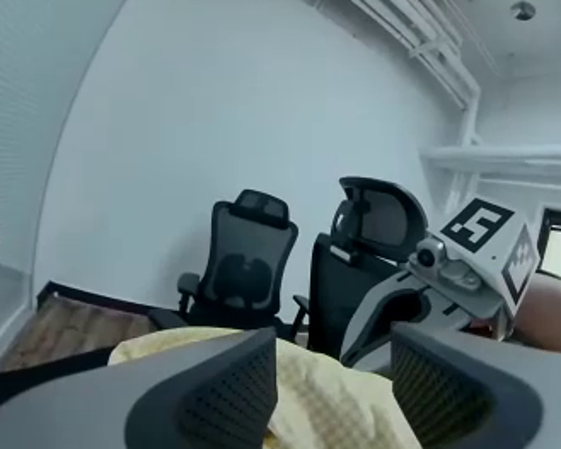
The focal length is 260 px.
[request] Is the surface at column 435, row 67 farther from the camera than the surface at column 273, row 299, or is it the other way around?
[reply] The surface at column 435, row 67
[request] The surface at column 544, row 40 is less than 3 feet from camera, true? Reply YES or NO.
[reply] NO
[request] Which sits in front relative to the camera, the surface at column 422, row 267 or the surface at column 178, row 45?
[reply] The surface at column 422, row 267
[request] What is the direct line distance between the surface at column 283, row 224 and the surface at column 130, row 2, in feet? A rough figure will do.
[reply] 6 feet
[request] Camera distance of the surface at column 283, row 224, in feet? A rough figure will do.
[reply] 5 feet
[request] how far between the surface at column 178, row 45 and the surface at column 544, row 40
[feet] A rough figure will do.
[reply] 11 feet
